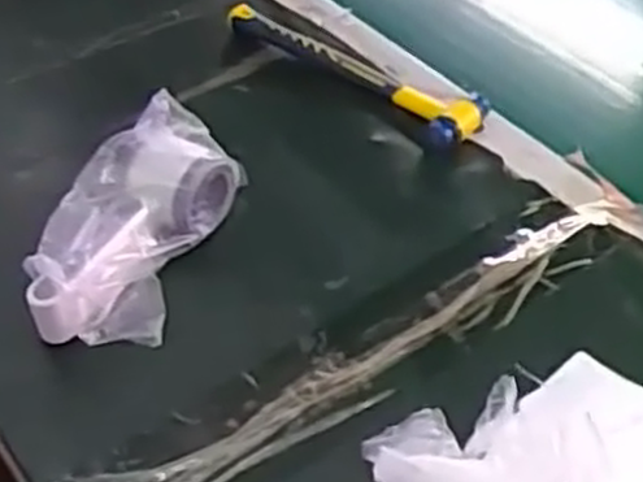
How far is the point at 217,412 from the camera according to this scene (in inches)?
22.85

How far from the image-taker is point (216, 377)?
0.603 metres

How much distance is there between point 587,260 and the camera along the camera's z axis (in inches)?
25.48

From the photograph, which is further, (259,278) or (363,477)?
(259,278)

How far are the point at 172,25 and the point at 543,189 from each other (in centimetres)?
35.4

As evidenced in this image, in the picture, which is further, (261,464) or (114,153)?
(114,153)

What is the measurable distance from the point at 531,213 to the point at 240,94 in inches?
10.12

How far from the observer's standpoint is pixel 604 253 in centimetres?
65.0

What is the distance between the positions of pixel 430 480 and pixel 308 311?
0.186 meters

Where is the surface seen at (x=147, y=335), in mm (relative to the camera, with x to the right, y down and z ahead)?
(-109, 59, 621)

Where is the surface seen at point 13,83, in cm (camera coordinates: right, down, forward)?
(-24.6, -12.5, 79.5)

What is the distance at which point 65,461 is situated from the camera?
0.550m

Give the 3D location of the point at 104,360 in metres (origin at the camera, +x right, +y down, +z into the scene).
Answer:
(-0.132, 0.073, 0.606)

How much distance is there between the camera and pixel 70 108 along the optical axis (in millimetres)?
790

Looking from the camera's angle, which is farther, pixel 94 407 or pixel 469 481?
pixel 94 407

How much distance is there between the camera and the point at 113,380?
59.8cm

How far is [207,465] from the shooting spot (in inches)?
21.65

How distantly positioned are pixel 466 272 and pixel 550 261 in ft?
0.178

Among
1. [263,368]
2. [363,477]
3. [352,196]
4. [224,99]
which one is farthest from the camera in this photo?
[224,99]

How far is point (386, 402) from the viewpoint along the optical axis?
57.6 centimetres

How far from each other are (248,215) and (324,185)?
6.1 cm

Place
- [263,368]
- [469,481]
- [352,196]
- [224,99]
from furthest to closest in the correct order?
1. [224,99]
2. [352,196]
3. [263,368]
4. [469,481]

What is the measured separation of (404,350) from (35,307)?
0.728 feet
